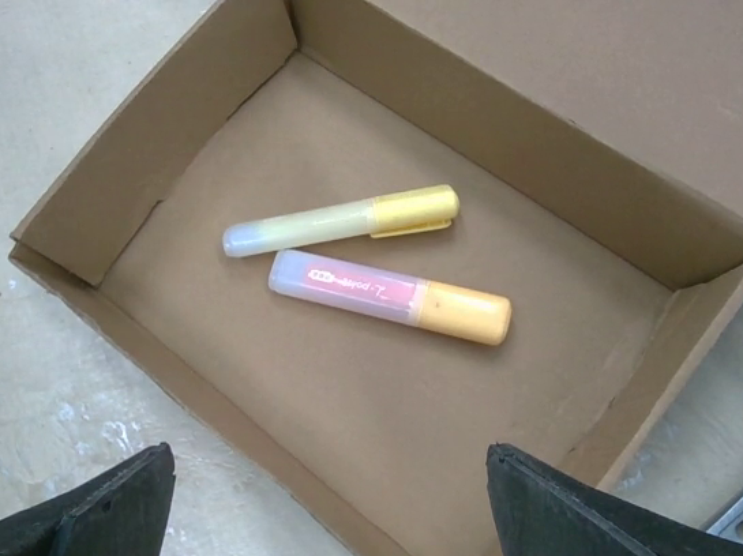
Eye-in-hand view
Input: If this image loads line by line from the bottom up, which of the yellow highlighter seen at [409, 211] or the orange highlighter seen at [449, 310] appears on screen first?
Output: The orange highlighter
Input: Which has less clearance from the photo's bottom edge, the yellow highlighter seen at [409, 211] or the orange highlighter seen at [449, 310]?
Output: The orange highlighter
